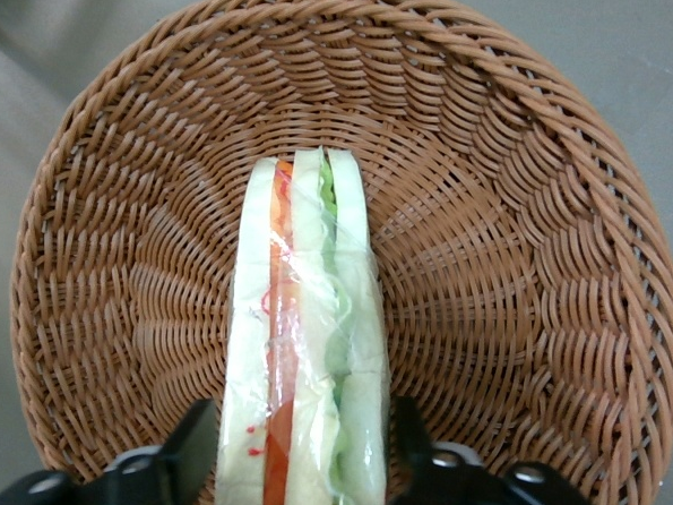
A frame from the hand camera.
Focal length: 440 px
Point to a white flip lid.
no white flip lid in this image
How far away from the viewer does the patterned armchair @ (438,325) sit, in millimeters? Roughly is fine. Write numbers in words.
not visible
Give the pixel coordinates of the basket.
(533,202)
